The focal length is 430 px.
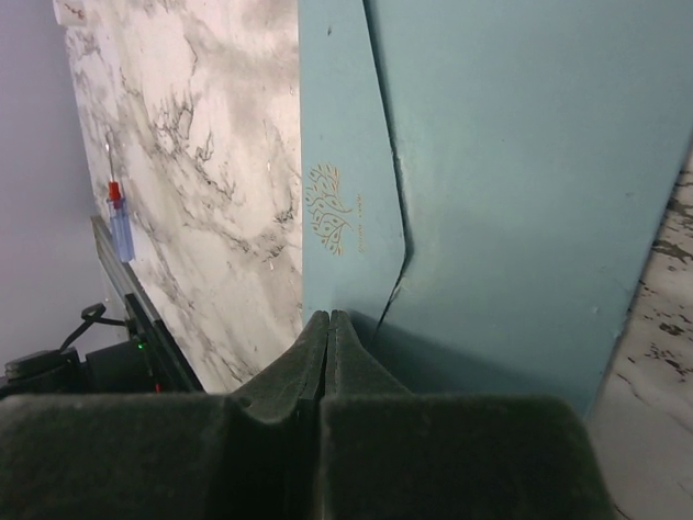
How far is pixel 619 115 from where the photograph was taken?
0.239 feet

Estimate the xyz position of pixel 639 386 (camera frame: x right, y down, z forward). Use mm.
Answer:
(56, 24, 80)

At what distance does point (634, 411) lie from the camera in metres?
0.082

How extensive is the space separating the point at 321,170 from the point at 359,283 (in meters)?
0.041

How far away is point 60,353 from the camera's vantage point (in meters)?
0.406

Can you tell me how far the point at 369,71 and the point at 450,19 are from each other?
3.0 centimetres

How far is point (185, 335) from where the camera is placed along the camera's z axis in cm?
35.8

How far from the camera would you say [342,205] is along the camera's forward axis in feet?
0.471

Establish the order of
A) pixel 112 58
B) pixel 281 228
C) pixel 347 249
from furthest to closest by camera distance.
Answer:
pixel 112 58 > pixel 281 228 > pixel 347 249

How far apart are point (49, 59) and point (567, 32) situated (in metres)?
0.638

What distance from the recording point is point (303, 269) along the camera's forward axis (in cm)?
17.2

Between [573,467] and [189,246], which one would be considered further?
[189,246]

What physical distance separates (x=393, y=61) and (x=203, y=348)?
26.7 cm

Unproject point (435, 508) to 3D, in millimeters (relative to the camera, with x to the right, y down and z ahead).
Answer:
(6, 16, 28)

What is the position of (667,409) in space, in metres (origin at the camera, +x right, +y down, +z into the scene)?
(0.059, 0.028, 0.077)

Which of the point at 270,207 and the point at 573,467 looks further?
the point at 270,207

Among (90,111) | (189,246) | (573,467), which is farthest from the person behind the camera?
(90,111)

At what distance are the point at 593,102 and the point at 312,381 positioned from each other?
7.3 centimetres

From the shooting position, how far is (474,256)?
0.106 meters

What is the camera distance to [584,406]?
9.1 centimetres

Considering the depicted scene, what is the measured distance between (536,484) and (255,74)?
0.172 meters

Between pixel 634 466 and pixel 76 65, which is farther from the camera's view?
pixel 76 65

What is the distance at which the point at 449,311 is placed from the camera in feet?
0.381
